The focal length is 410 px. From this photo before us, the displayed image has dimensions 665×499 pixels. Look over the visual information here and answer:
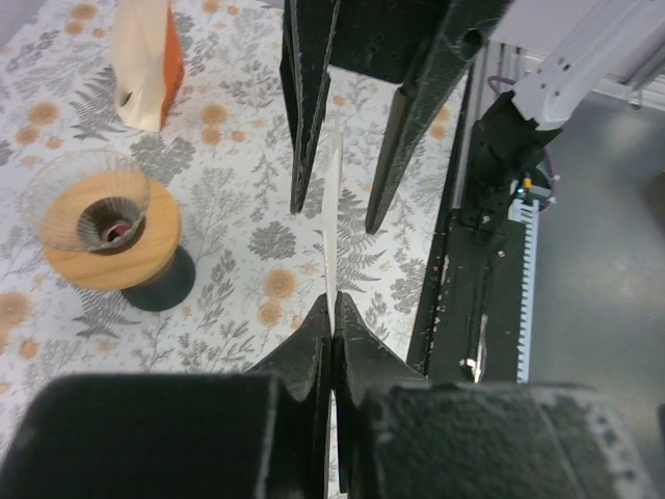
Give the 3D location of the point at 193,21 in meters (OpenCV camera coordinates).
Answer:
(-0.247, -0.391, 0.687)

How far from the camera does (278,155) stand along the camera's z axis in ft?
1.962

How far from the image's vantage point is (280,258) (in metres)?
0.534

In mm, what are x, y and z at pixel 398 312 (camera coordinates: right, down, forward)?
(77, 79, 524)

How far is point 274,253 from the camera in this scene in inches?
21.10

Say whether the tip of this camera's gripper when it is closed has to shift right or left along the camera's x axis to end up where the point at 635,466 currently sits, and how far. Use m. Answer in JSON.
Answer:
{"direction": "right", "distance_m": 0.024}

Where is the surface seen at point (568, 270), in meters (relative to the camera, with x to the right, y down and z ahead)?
(0.327, 0.029, 0.575)

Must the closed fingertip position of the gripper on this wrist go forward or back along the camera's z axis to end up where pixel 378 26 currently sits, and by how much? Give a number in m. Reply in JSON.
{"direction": "forward", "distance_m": 0.021}

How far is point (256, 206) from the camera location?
561mm

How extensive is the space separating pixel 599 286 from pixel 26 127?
83.9 centimetres

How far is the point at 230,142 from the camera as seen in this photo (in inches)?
23.50

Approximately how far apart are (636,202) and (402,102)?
2.142ft

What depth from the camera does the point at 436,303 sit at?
0.536m

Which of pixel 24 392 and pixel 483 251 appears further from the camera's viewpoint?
pixel 483 251

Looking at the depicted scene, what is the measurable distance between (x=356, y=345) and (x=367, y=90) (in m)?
0.642

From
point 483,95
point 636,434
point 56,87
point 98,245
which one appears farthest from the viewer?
point 483,95

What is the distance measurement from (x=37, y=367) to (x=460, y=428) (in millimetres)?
554

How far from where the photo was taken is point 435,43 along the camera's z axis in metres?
0.141

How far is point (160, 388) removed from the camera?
33 millimetres

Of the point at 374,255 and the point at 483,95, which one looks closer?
the point at 374,255

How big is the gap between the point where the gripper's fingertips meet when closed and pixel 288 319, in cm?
36.5

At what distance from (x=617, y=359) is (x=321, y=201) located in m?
0.448

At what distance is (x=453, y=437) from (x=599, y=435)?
0.011 meters

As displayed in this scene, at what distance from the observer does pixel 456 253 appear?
0.564 meters

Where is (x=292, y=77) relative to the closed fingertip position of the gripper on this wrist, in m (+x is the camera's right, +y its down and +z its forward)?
(-0.019, -0.099, 0.037)

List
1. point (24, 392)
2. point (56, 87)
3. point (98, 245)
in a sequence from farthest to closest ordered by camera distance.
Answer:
point (56, 87) > point (24, 392) > point (98, 245)

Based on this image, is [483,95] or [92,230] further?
[483,95]
